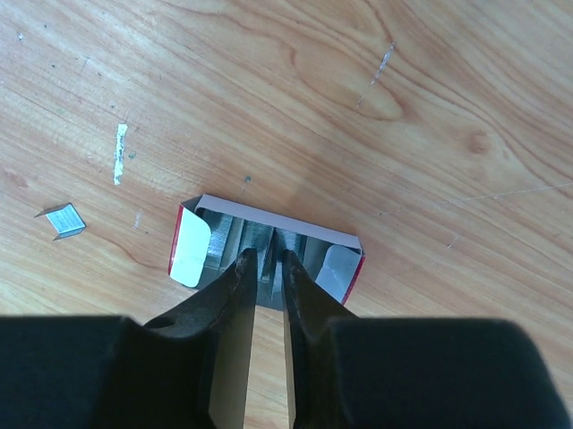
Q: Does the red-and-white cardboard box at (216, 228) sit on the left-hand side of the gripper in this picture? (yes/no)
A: Yes
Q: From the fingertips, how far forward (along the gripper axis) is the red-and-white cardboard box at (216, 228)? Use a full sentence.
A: In the pointing direction, the distance still to close between the jaws and the red-and-white cardboard box at (216, 228) is 0.006 m.
